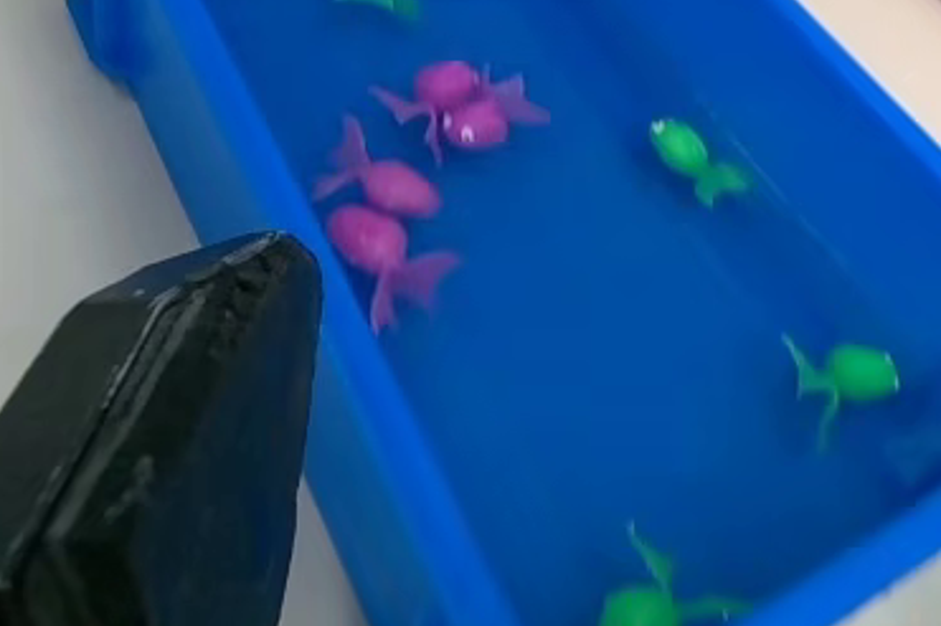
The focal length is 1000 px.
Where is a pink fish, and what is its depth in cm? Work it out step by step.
Position in the image: (374, 244)
Edges: (376, 212), (421, 306)
Size in pixels = √((421 - 376)² + (306 - 212)²) = 104 px
Actual size ≈ 3.0 cm
Distance = focal length · actual size / size in pixels = 1000 · 3.0 / 104 = 28.8 cm
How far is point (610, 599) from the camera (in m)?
0.24
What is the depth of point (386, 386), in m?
0.19
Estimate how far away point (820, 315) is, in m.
0.34
